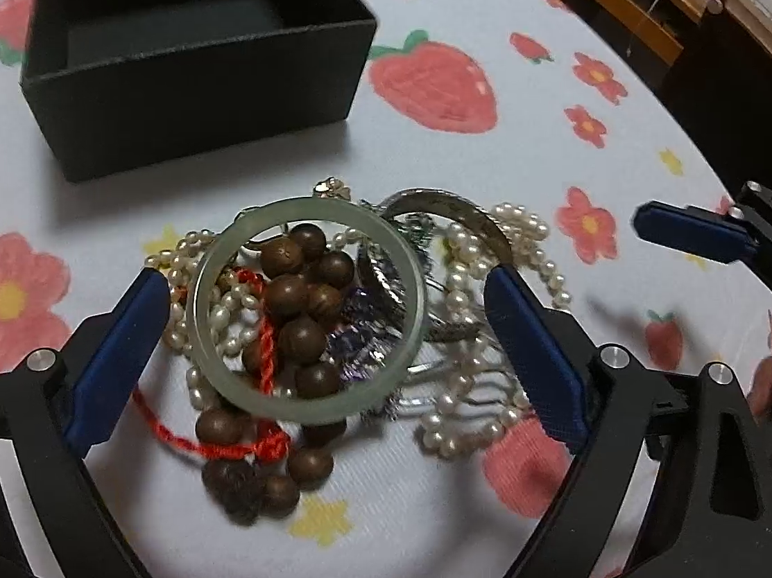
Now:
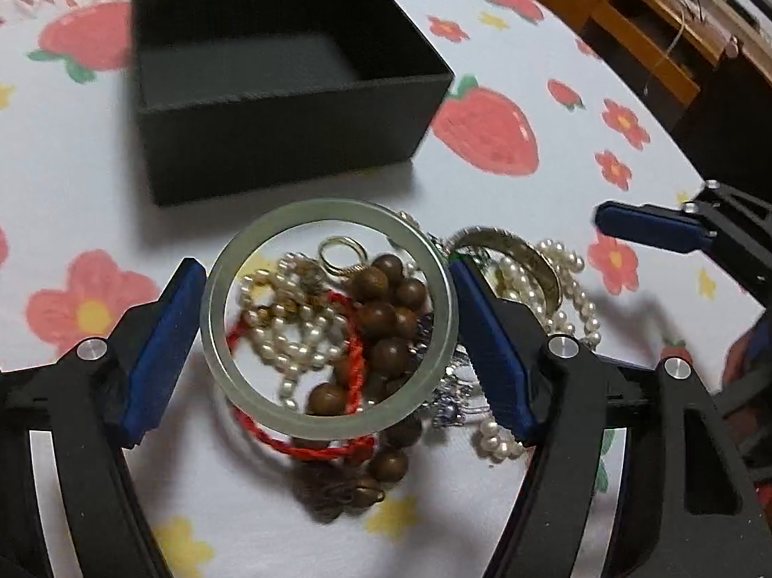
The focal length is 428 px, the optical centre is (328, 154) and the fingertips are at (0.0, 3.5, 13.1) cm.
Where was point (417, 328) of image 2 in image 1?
[342, 307]
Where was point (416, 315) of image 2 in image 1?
[341, 293]
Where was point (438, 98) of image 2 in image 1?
[363, 46]
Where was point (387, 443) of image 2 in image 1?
[304, 439]
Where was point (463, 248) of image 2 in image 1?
[402, 215]
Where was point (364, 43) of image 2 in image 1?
out of view
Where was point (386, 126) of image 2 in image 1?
[308, 81]
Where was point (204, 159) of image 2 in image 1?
[105, 128]
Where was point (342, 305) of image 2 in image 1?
[252, 283]
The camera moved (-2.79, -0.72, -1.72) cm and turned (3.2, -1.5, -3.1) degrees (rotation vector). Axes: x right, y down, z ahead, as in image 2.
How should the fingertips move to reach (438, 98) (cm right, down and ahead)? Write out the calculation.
Same point in image 1: (363, 46)
Lens distortion: small
Without the rotation = (363, 46) rotated by (-3.2, 1.5, 3.1) degrees = (379, 73)
Disparity in x = 379 − 438 = -59 px
Pixels from centre = 379 − 328 = 51 px
Depth = (focal length × move right − pixels from centre × move ahead) / disparity = (428 × (-2.79) − 51 × (-1.72)) / (-59) = (-1194.12 − (-87.72)) / (-59) = -1106.4 / (-59) = 18.8 cm
Right of the camera = (x − centre x) × depth / focal length = (438 − 328) × 18.8 / 428 = 4.8 cm
Down from the camera = (y − centre y) × depth / focal length = (98 − 154) × 18.8 / 428 = -2.5 cm
Offset = (right, down, depth) − fingertips = (4.8, -2.5, 18.8) − (0.0, 3.5, 13.1) = (4.8, -6.0, 5.7) cm
Would closing now pinch that exact spot? no
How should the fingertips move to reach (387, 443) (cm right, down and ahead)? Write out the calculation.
Same point in image 1: (304, 439)
Lens distortion: too large to triangulate
Estimated depth ≈ 11.9 cm
Right of the camera ≈ 2.0 cm
Down from the camera ≈ 9.7 cm
Offset = (right, down, depth) − fingertips = (2.0, 9.7, 11.9) − (0.0, 3.5, 13.1) = (2.0, 6.2, -1.2) cm
Would closing now pinch that exact spot? no
